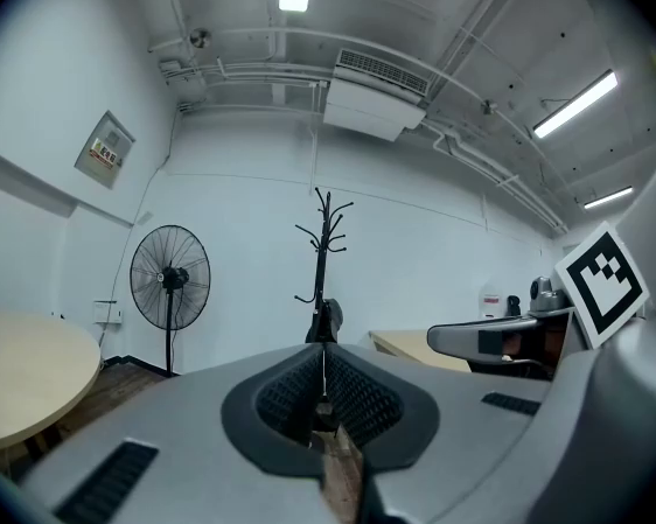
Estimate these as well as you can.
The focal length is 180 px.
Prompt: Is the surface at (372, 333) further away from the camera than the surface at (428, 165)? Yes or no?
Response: no

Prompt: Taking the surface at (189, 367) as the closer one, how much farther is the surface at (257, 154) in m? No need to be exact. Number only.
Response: 0.4

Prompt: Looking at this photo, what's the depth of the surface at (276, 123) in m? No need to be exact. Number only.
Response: 1.8

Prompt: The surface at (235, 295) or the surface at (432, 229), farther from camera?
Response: surface at (432, 229)

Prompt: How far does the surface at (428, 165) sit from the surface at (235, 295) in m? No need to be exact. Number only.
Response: 3.0

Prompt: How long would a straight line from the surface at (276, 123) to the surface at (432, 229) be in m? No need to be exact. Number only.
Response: 2.4

